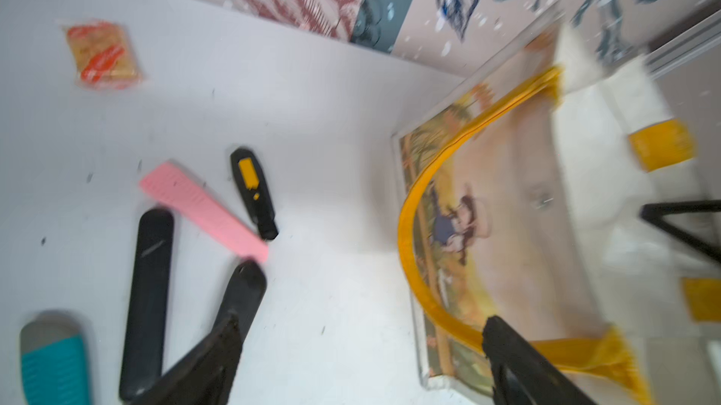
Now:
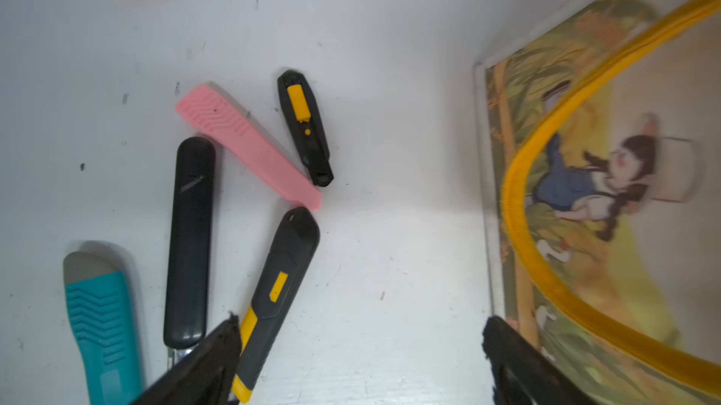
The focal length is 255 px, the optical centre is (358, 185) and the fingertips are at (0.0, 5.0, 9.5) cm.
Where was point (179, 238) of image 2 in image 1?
[138, 297]
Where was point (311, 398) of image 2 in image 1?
out of view
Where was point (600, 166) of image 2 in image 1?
[455, 214]
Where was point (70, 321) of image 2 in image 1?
[24, 388]
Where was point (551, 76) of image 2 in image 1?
[430, 150]
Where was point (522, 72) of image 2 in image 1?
[418, 144]
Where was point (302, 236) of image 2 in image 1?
[251, 285]
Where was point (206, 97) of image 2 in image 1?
[167, 173]
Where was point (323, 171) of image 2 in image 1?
[269, 228]
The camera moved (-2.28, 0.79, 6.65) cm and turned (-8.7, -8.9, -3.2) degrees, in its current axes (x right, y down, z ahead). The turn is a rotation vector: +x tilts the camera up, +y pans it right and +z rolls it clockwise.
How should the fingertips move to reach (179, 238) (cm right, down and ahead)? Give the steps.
In image 1: (138, 297)
Lens distortion: small
Without the rotation = (138, 297) rotated by (8.7, 8.9, 3.2) degrees = (203, 235)
Disparity in x = 203 - 179 = 24 px
Pixels from centre = 203 - 358 = -155 px
Depth = (focal length × move right - pixels from centre × move ahead) / disparity = (255 × (-2.28) - (-155) × 6.65) / 24 = (-581.4 - (-1030.75)) / 24 = 449.35 / 24 = 18.7 cm
Right of the camera ≈ -13.1 cm
Down from the camera ≈ 3.7 cm
Offset = (right, down, depth) - fingertips = (-13.1, 3.7, 18.7) - (0.0, 5.0, 9.5) = (-13.1, -1.3, 9.2) cm
Between the fingers? no
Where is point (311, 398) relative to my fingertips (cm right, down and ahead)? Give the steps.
In image 1: out of view, so can't triangulate
Depth ≈ 20.3 cm
Right of the camera ≈ -3.8 cm
Down from the camera ≈ 16.0 cm
Offset = (right, down, depth) - fingertips = (-3.8, 16.0, 20.3) - (0.0, 5.0, 9.5) = (-3.8, 11.0, 10.8) cm
Between the fingers? no
